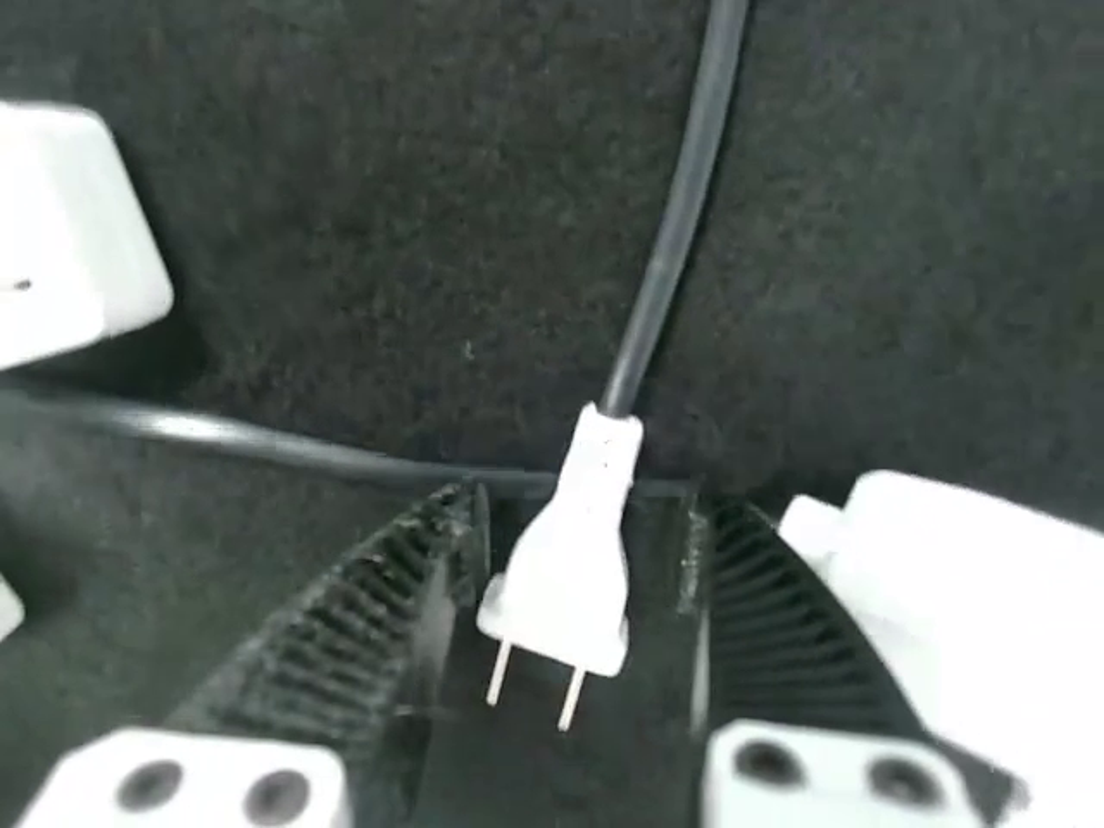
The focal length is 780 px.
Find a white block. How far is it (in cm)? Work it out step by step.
Pixel: (81, 268)
Edge pixels: (86, 112), (86, 345)
Apparent size = 345 - 112 = 233 px
Real size ≈ 3.2 cm
Distance from the camera = focal length * real size / apparent size = 780 * 3.2 / 233 = 10.7 cm
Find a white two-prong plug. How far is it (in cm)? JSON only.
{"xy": [558, 599], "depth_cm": 11.6}
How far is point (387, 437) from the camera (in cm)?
12.4
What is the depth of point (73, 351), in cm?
12.4
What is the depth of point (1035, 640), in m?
0.098
